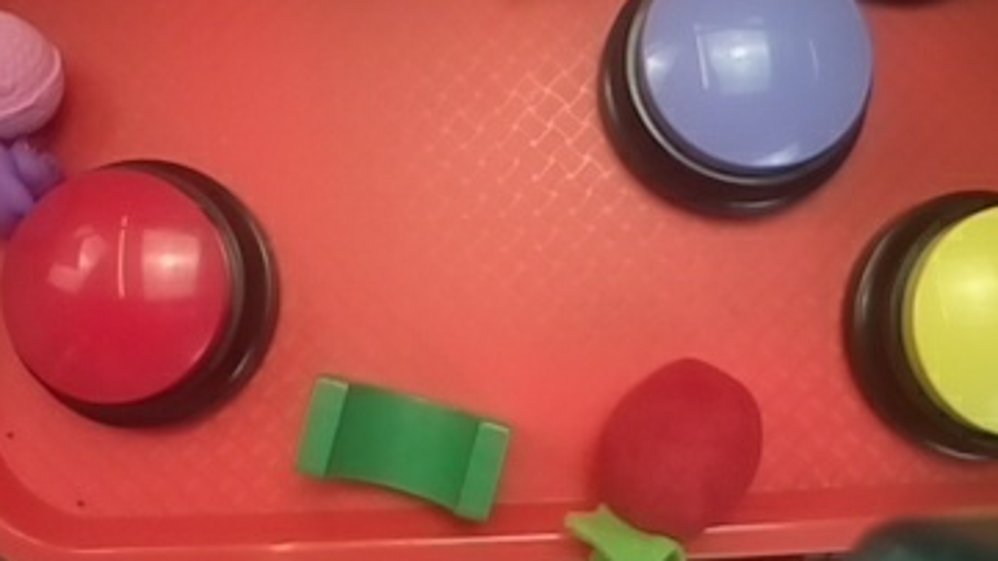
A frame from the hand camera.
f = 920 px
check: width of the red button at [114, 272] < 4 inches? yes
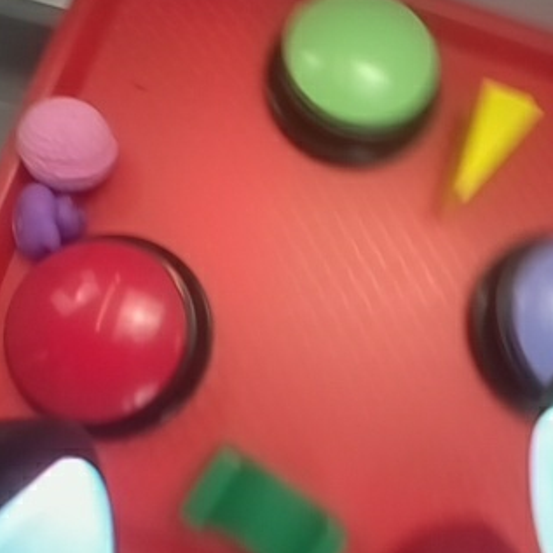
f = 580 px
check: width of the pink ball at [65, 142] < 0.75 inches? no
